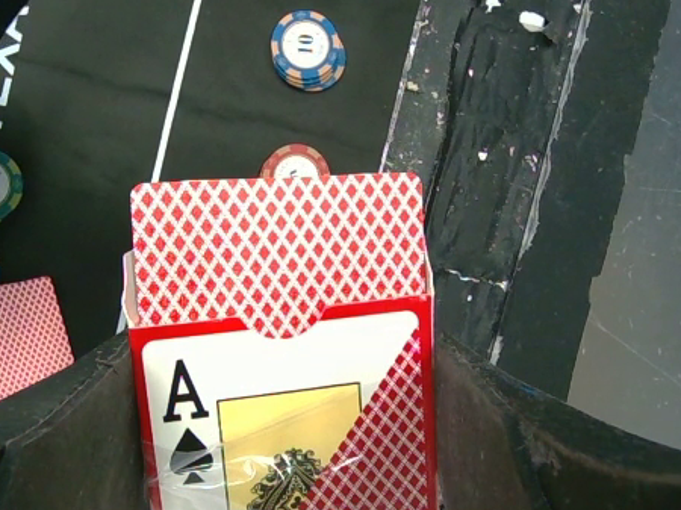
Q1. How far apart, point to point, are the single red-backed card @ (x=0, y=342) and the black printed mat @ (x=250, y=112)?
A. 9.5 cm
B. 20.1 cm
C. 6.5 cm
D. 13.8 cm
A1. B.

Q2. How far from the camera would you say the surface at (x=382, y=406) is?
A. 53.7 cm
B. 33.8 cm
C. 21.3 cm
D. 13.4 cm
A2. D.

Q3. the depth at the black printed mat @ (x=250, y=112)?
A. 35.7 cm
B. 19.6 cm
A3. A.

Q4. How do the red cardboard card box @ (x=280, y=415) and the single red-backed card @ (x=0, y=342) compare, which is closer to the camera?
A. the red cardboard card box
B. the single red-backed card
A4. A.

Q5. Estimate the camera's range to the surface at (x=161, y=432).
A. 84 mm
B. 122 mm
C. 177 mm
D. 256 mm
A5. B.

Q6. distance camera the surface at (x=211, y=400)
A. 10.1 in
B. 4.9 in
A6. B.

